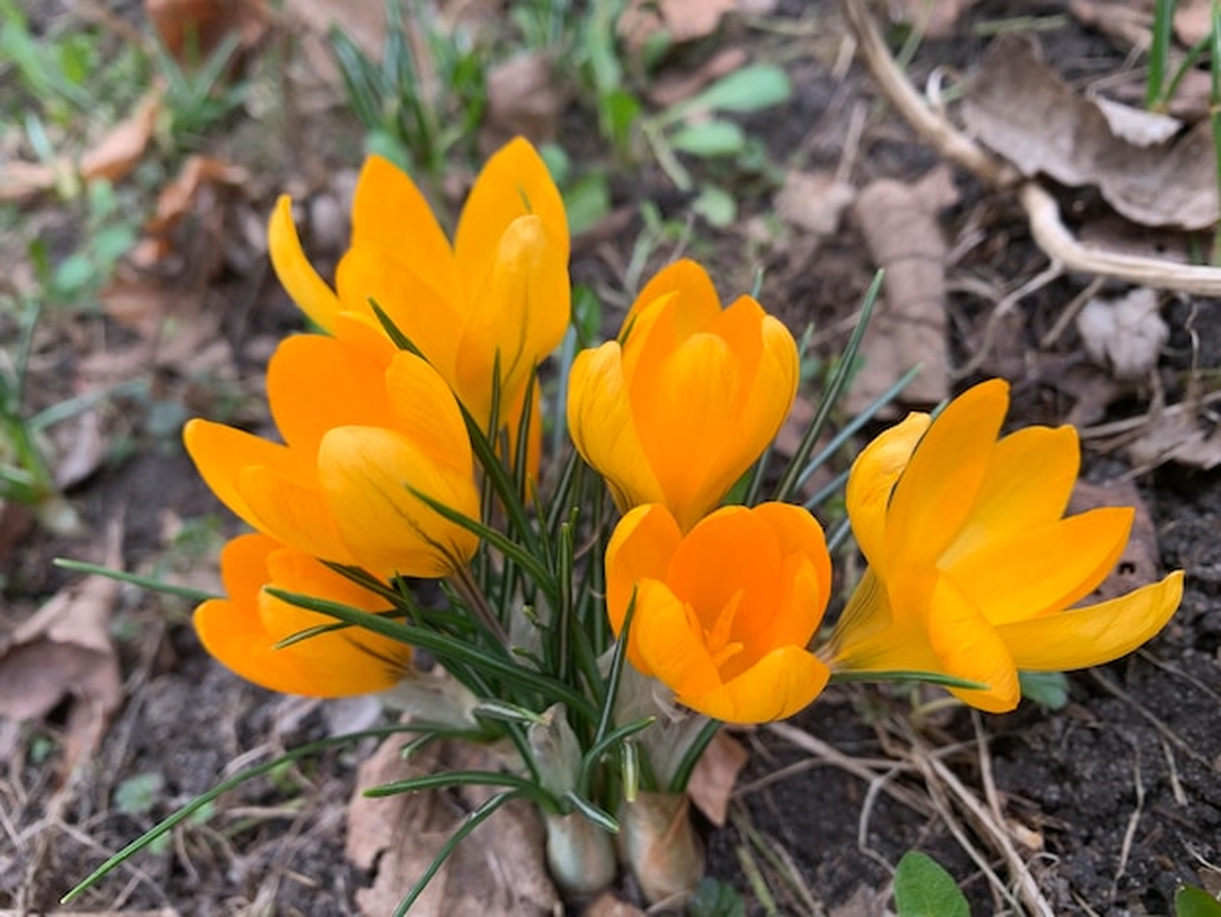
Let me know the depth of the orange-yellow petal near 1093,629. Report lengths in inches. No need to be exact. Number only.
10
What's the depth of the spot at pixel 1190,324 in this frame? Report lengths in inches. No need to be exact. Number only.
15
camera to the dead leaf on ground near 905,289 distance pls
Report lengths in inches. No need to be exact. Number only.
16
How far is the dry plant debris near 1089,139 from me, looking through this camera? Report lengths in inches. No need to be exact. Number only.
16
Estimate depth: the spot at pixel 1186,123. Report lengths in inches. No need to be exact. Number only.
16
Does the spot at pixel 1023,166 appear closer to the camera than the spot at pixel 180,112 in this picture? Return a boolean.
True
How much distance lies between the spot at pixel 1186,123 and the dry plant debris near 1089,139, point to point? Report lengths in inches. No need to be exact. Number only.
1
